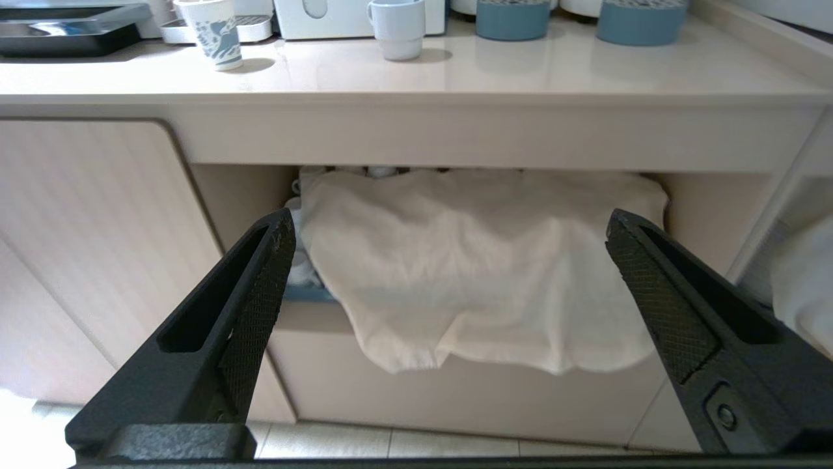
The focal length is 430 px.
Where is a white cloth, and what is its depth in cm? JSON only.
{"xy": [464, 264], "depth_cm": 80.1}
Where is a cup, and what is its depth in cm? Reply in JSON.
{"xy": [394, 36], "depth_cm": 58.7}
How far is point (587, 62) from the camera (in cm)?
57.8
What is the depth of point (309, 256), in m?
0.897
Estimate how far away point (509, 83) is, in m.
0.527
